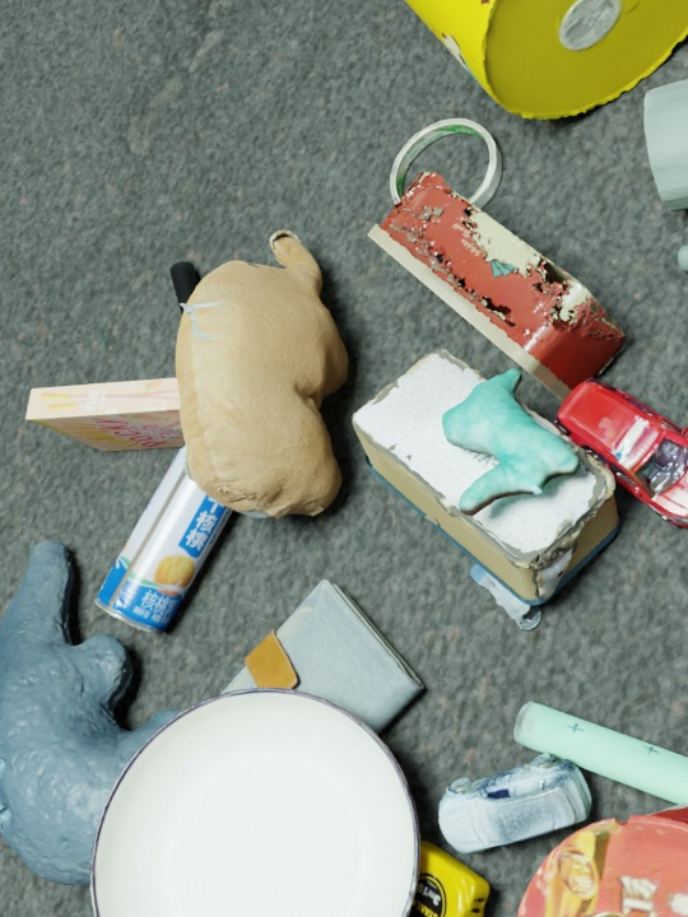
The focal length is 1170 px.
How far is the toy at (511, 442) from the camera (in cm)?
67.9
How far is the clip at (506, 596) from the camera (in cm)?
72.8
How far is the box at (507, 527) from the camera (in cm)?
73.1
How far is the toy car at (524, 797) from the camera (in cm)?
66.6
